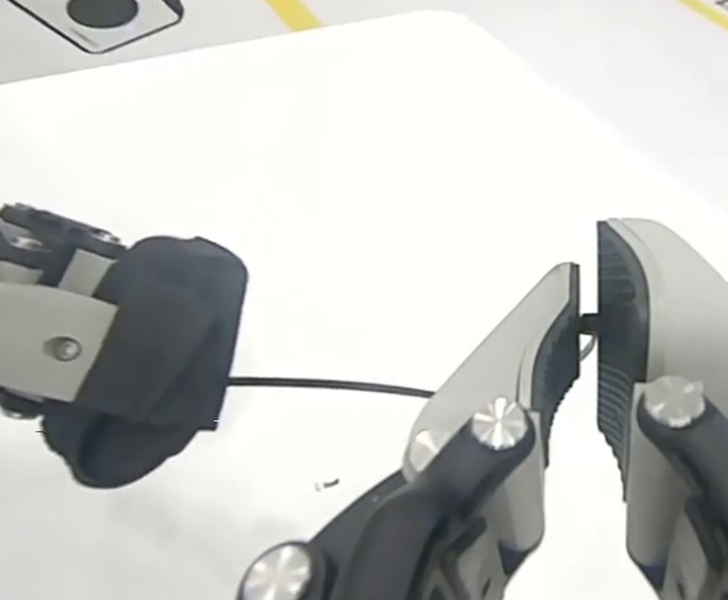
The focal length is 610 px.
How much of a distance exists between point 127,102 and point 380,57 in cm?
23.2

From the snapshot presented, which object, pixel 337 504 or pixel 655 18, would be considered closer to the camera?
pixel 337 504

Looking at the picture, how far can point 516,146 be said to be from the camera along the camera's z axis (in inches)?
22.12

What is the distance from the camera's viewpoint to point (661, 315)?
10.3 centimetres

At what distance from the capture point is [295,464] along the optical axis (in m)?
0.383

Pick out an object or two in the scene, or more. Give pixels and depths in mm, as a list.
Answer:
- strap (332, 385): 411 mm

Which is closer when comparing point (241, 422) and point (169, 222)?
point (241, 422)

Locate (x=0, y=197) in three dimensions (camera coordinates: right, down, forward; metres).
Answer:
(-0.237, -0.077, 0.546)

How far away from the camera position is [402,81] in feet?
2.087

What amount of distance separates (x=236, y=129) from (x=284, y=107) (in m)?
0.050

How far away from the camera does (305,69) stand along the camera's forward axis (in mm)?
653

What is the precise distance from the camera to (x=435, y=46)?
683 millimetres

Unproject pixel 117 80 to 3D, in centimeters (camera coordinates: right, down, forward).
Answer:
(-20.3, -20.2, 64.4)

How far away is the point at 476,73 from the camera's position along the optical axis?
0.644m

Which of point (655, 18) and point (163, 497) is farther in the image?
point (655, 18)

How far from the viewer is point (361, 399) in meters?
0.404

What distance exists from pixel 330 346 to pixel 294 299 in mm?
49

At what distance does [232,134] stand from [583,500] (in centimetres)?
42.8
